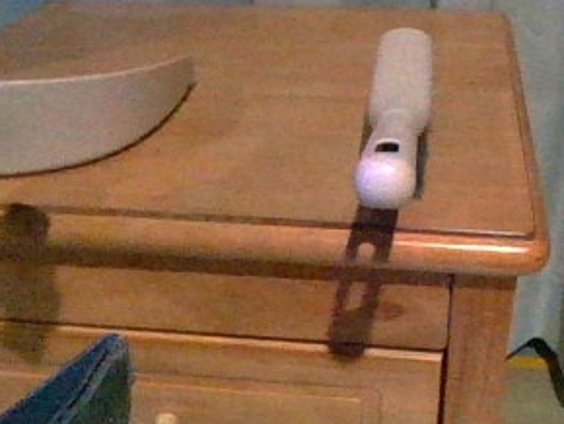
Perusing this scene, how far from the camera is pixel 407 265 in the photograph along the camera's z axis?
0.43m

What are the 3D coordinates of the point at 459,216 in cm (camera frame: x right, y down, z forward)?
(10.3, 0.3, 44.0)

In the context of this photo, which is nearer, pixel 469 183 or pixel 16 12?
pixel 469 183

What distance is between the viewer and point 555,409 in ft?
3.23

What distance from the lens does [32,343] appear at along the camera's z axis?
540 millimetres

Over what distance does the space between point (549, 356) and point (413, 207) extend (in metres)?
0.71

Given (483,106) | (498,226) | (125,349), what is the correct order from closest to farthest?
(125,349) < (498,226) < (483,106)

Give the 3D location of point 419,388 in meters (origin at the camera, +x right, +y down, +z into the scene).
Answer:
(0.089, 0.114, 0.499)

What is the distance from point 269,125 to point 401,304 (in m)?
0.17

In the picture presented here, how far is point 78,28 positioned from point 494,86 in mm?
392

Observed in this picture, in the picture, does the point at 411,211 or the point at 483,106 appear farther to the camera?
the point at 483,106

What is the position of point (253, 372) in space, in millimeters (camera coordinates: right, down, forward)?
(-17, 105, 515)

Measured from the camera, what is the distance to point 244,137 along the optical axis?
1.771 feet

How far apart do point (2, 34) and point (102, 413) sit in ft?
2.31

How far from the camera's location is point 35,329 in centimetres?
53.2

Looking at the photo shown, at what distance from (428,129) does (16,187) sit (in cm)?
27.0

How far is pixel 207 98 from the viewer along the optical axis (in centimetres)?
59.7

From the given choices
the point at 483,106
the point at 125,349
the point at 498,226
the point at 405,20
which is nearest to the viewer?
the point at 125,349

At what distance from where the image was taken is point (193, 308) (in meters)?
0.49

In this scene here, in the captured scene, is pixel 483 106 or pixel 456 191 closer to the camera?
pixel 456 191

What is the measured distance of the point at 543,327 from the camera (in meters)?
1.04

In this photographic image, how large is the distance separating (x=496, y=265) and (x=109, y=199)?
231mm

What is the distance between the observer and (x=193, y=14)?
2.514ft
